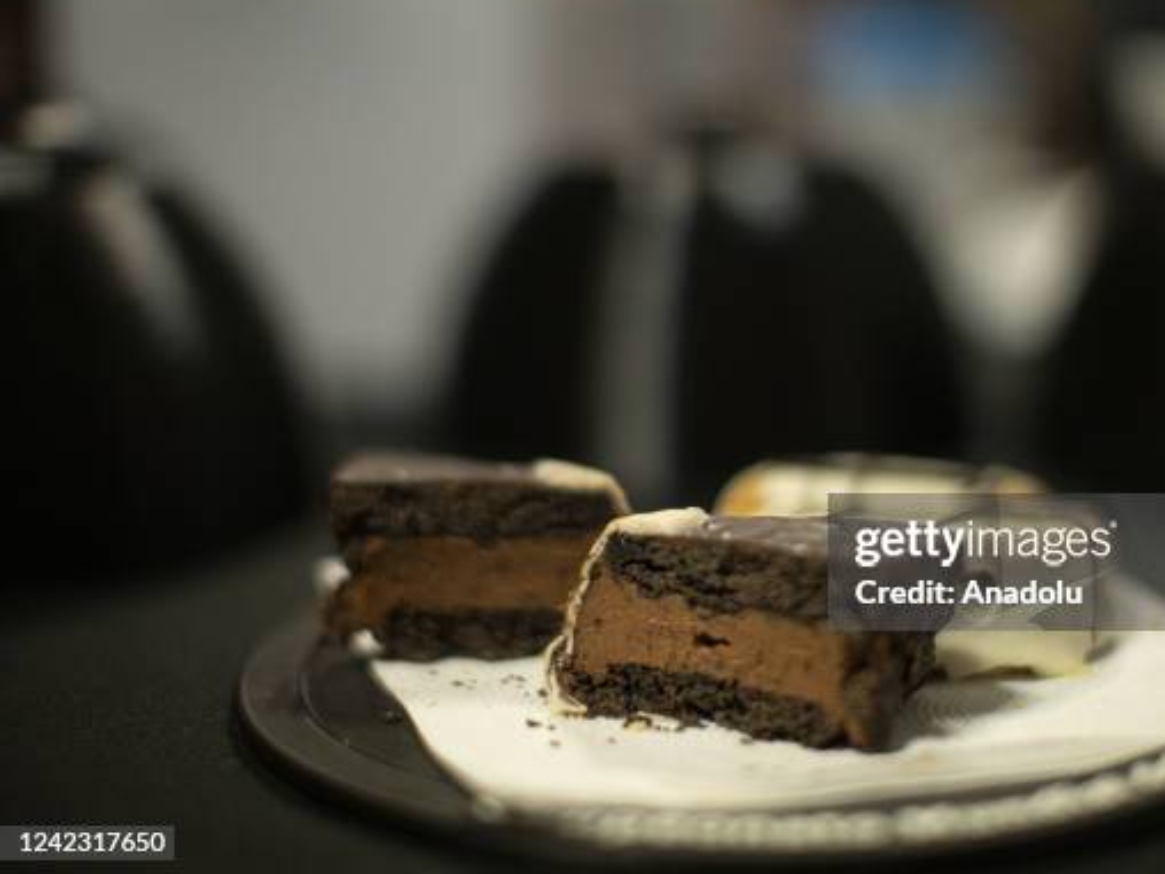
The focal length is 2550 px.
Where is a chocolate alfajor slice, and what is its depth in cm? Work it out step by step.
Location: (728, 634)
Edge pixels: (576, 597), (920, 680)
Size in the image = √((920 - 576)² + (680 - 597)²) = 354 px
True size ≈ 5.9 cm
Depth = focal length · true size / size in the image = 2550 · 5.9 / 354 = 42.5 cm
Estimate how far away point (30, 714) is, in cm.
44.8
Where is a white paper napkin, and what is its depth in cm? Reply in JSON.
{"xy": [934, 728], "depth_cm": 42.6}
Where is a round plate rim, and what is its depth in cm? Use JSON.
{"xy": [530, 836], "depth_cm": 38.0}
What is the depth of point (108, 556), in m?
0.547
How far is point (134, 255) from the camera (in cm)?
56.5
